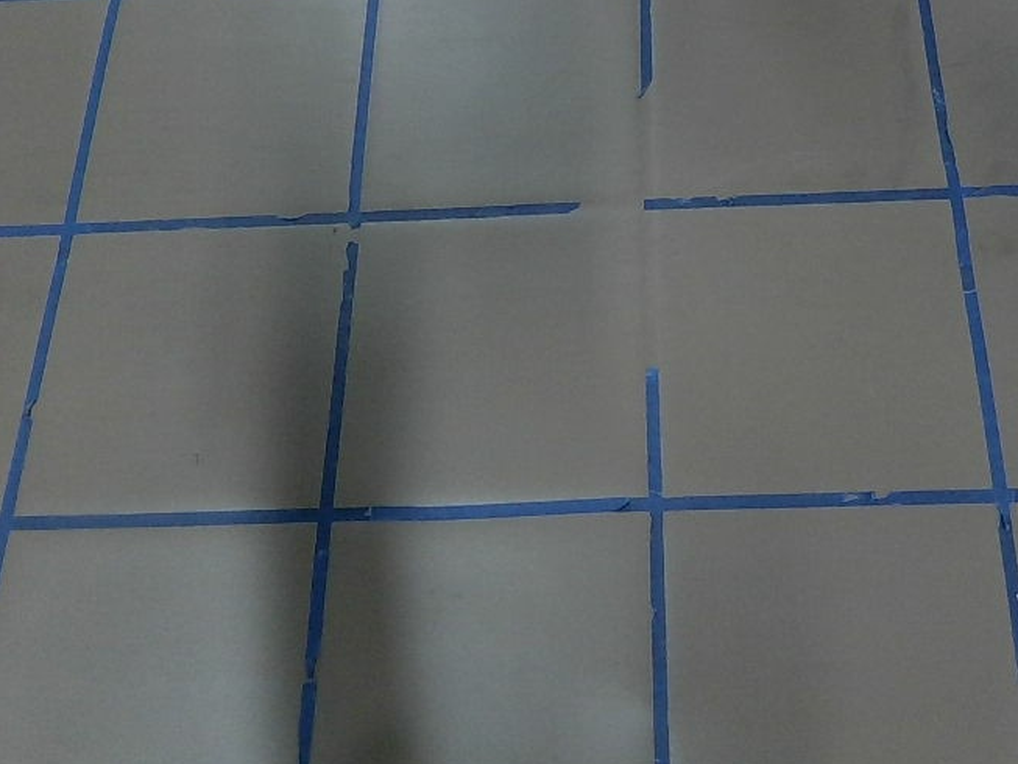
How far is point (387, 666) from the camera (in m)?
0.748
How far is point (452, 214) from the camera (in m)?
0.890
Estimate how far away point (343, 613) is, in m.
0.768
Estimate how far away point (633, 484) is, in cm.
79.1
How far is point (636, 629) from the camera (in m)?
0.751
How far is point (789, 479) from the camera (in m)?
0.789
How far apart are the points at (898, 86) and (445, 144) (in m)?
0.384
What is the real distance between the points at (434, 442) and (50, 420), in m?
0.299
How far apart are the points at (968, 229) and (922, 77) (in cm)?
14.0
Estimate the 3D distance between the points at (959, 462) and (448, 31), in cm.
55.4
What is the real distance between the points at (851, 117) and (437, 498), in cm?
44.8
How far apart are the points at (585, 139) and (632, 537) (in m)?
0.325
